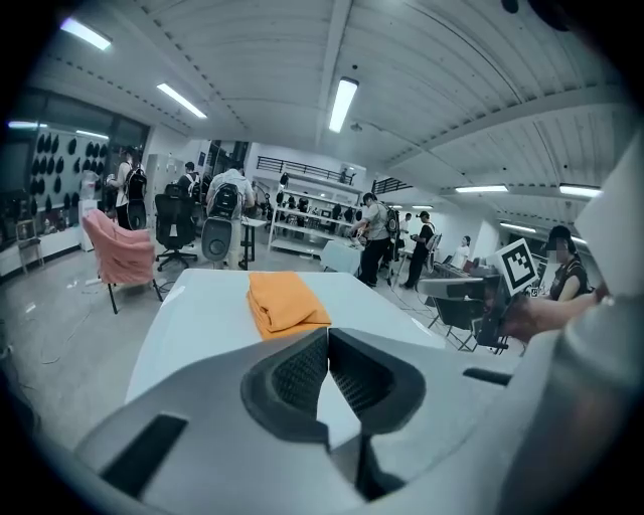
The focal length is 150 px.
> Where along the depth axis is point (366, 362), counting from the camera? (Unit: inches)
2.7 in
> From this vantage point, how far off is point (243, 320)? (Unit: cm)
34.4 cm
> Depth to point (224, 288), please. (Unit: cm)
44.6 cm
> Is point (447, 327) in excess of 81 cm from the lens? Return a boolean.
True
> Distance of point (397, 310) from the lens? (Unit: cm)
57.1 cm
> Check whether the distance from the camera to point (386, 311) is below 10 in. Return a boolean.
False
